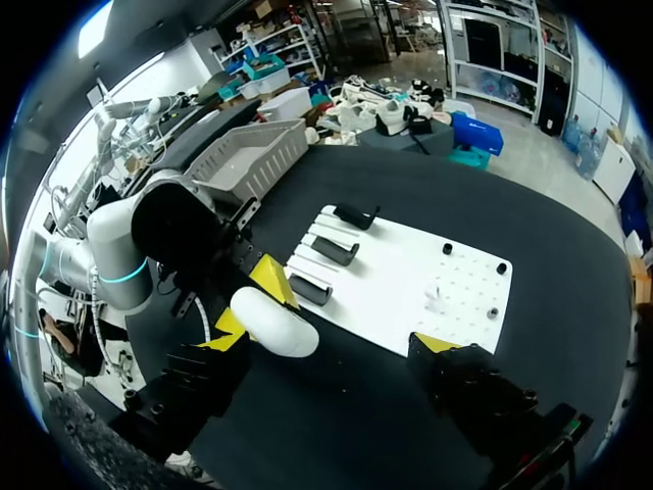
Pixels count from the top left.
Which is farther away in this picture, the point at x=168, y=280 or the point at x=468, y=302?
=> point at x=168, y=280
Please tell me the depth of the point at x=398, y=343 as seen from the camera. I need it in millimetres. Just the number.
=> 216
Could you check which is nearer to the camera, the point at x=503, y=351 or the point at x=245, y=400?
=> point at x=503, y=351
